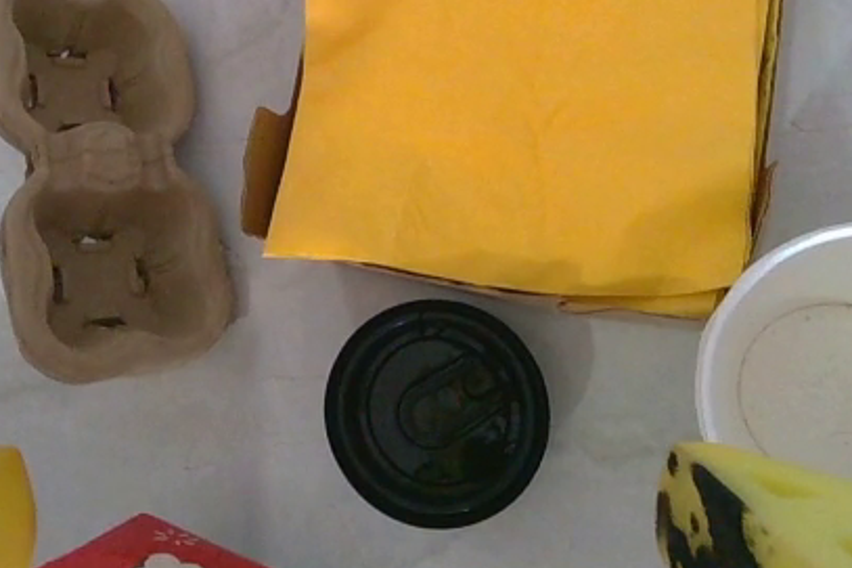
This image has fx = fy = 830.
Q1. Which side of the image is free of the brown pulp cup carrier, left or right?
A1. right

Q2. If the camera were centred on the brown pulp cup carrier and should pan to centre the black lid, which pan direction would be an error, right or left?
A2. left

